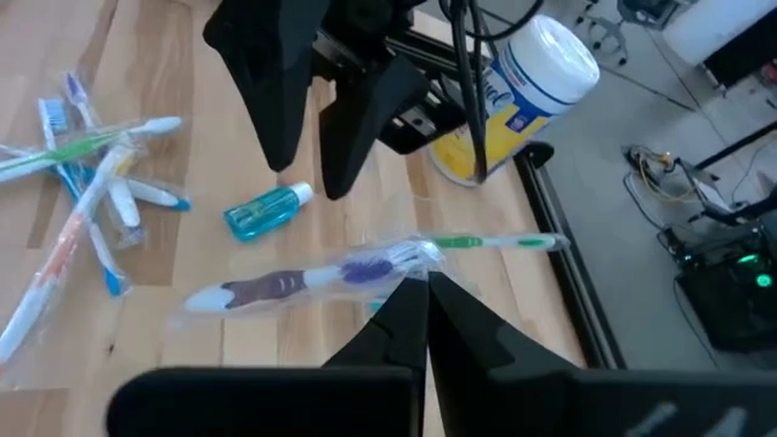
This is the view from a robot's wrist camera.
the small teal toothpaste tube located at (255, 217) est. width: 3 cm
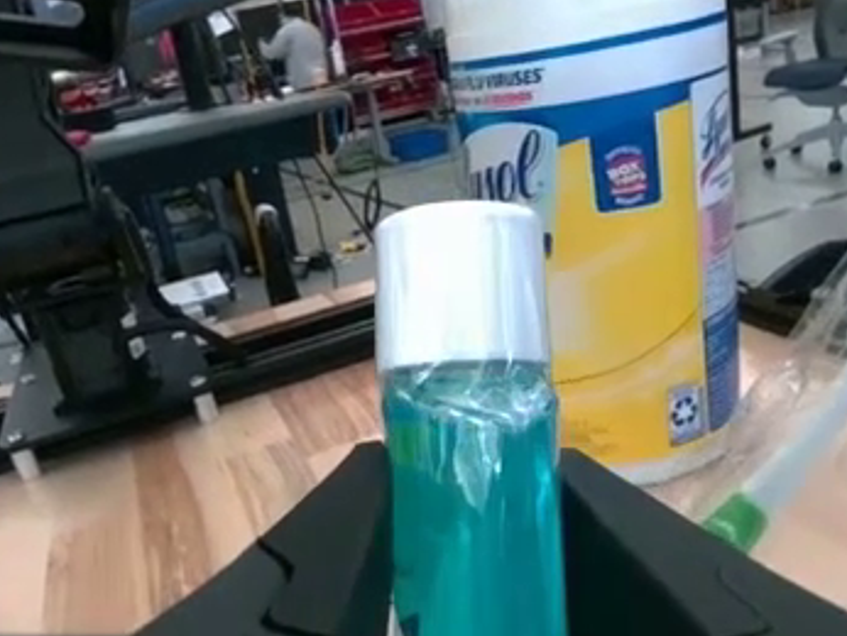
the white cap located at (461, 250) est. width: 2 cm
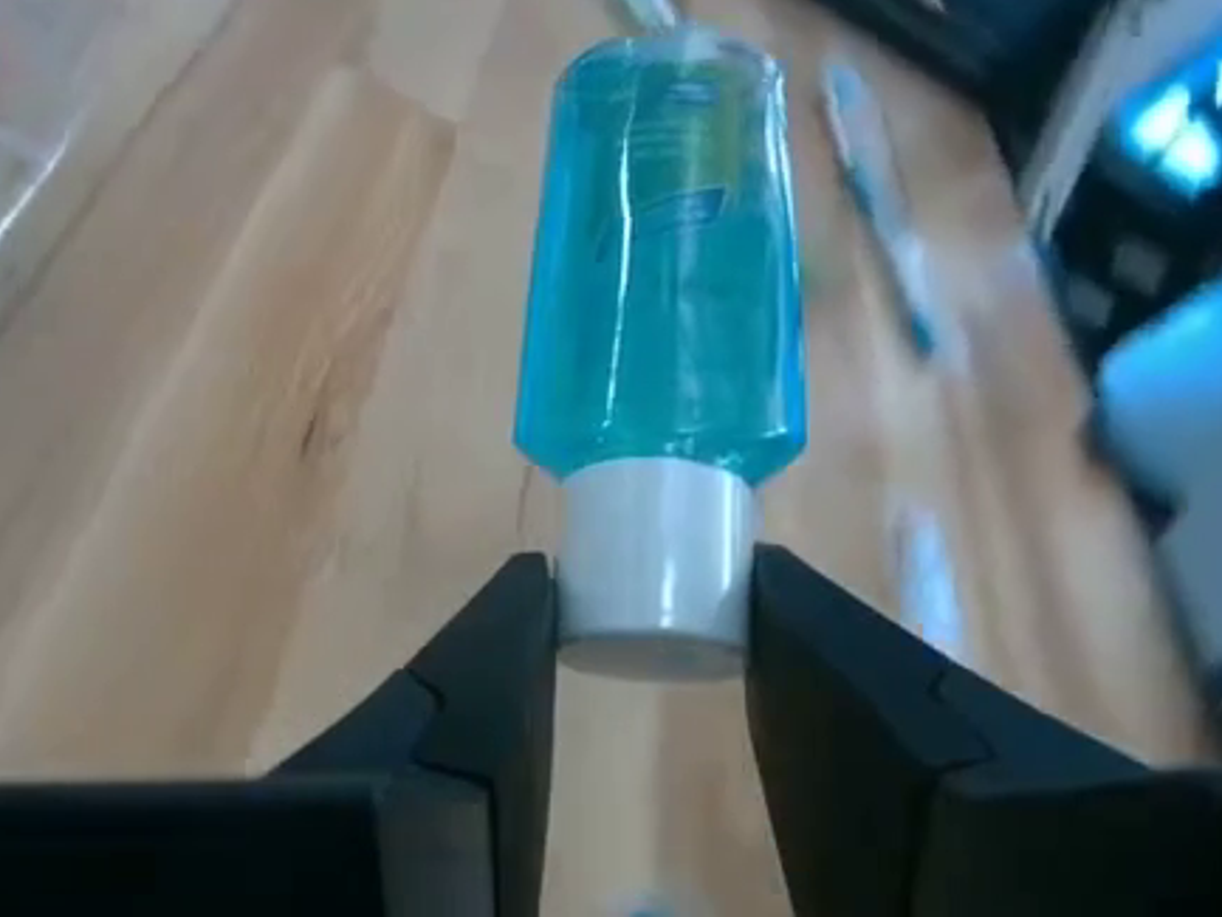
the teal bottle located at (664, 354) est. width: 3 cm
